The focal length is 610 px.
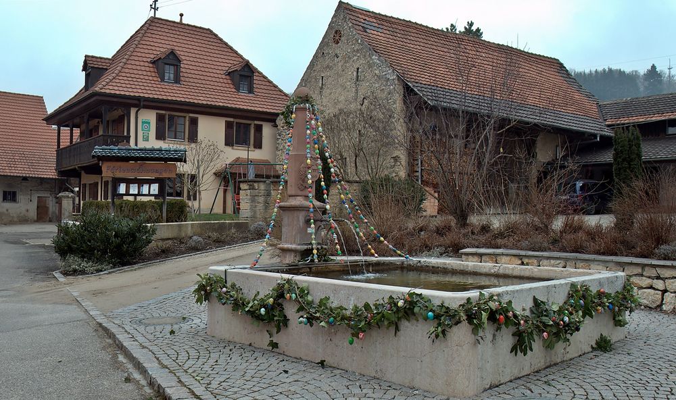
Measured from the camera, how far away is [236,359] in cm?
636

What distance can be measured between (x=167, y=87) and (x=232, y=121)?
3651 millimetres

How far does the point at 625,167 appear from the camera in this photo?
1811 cm

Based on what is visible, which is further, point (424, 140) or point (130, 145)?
point (130, 145)

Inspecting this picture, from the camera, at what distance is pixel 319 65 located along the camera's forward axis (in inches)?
1076

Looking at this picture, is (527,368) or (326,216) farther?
(326,216)

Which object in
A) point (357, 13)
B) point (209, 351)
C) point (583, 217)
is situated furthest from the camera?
point (357, 13)

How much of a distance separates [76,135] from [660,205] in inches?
1731

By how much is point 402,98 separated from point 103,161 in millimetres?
11001

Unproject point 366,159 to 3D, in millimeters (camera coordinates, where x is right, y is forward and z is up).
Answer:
(998, 21172, 1397)

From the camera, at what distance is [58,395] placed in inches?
214

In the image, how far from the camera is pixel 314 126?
9.45 meters

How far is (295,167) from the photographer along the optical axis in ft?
30.6

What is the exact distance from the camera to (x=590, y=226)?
1150cm

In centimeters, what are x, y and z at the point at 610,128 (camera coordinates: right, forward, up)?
(1283, 2867, 335)

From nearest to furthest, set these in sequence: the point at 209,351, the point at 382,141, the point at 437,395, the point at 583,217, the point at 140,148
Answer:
1. the point at 437,395
2. the point at 209,351
3. the point at 583,217
4. the point at 140,148
5. the point at 382,141

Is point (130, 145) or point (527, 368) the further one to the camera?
point (130, 145)

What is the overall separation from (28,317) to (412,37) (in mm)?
21961

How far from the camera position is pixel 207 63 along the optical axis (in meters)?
32.2

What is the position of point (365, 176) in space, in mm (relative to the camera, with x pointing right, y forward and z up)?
(1023, 22781, 872)

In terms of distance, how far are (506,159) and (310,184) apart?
16.8 meters

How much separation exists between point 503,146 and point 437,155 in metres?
10.6

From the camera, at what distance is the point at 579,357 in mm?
6395
